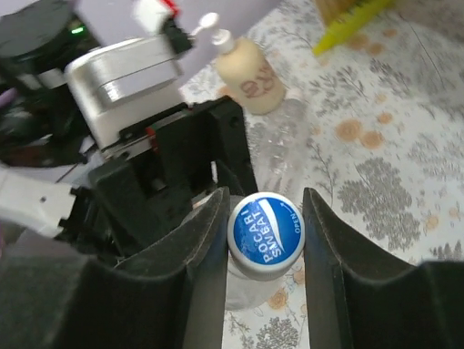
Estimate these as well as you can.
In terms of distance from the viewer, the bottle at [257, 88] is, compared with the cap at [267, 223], farther.
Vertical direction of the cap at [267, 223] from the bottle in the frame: down
